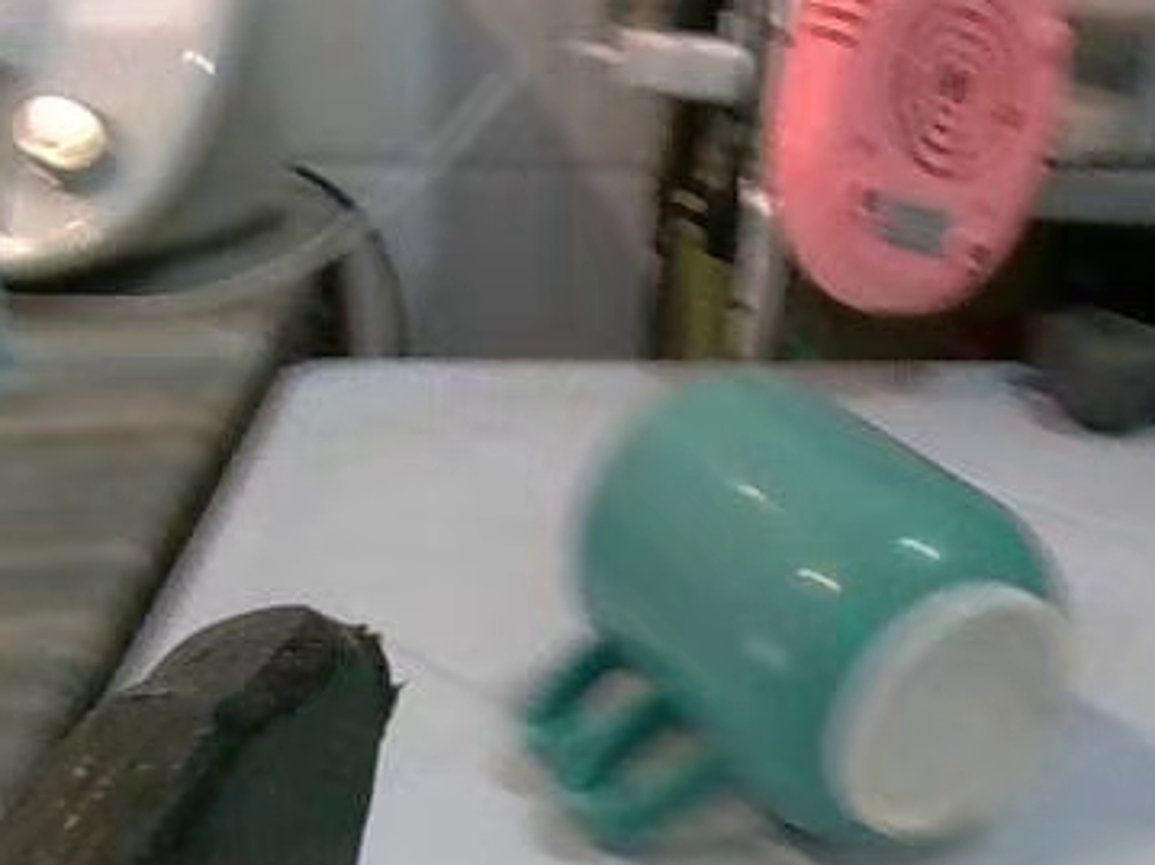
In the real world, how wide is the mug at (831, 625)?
107 mm
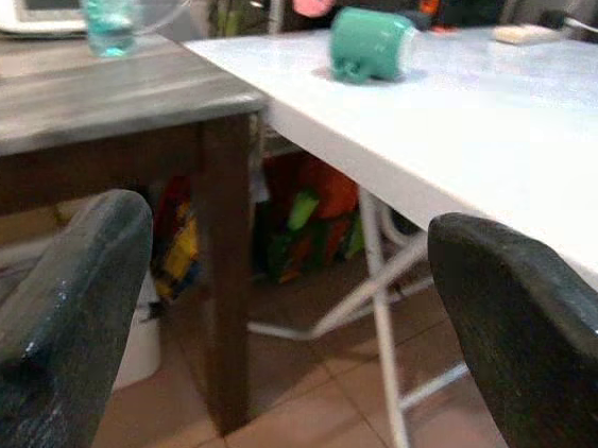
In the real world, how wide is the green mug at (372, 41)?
100 mm
